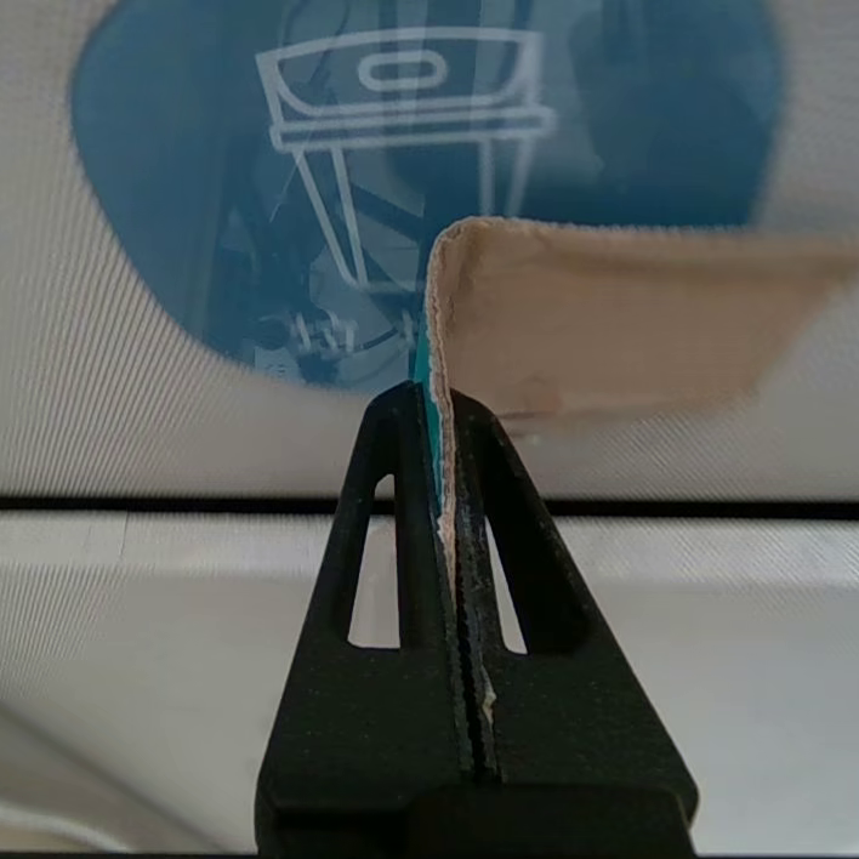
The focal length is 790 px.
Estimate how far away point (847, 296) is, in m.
0.130
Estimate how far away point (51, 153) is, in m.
0.109
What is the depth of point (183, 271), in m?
0.128
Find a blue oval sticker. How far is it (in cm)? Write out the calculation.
Pixel: (189, 181)
Opposite edges: (97, 194), (758, 194)
Span in pixels = 758 - 97 = 661 px
Actual span ~ 9.5 cm
Distance = focal length * actual span / span in pixels = 790 * 9.5 / 661 = 11.4 cm
